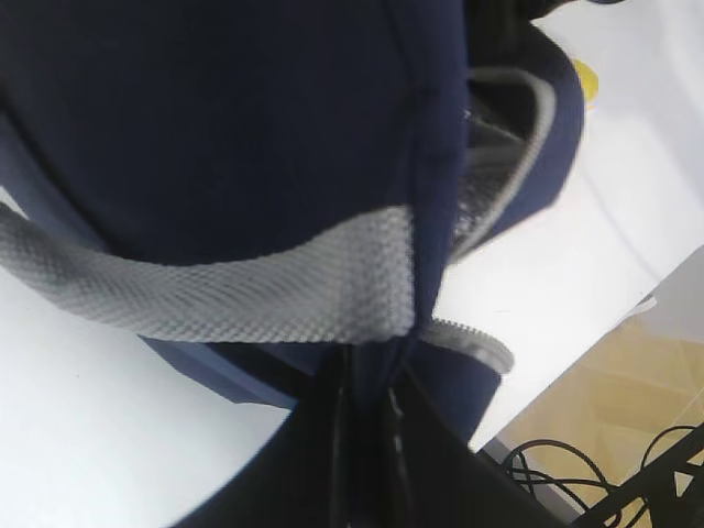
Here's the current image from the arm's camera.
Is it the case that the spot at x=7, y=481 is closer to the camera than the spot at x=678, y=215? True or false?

True

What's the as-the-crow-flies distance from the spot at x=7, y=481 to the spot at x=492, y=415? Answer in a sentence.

The segment joining the spot at x=7, y=481 and the spot at x=492, y=415 has a length of 26.1cm.

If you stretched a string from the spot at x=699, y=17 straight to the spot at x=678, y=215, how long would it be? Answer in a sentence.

A string stretched from the spot at x=699, y=17 to the spot at x=678, y=215 would measure 16.4cm.

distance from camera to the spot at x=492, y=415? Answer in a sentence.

In this image, the depth of the spot at x=492, y=415 is roughly 34.5cm.

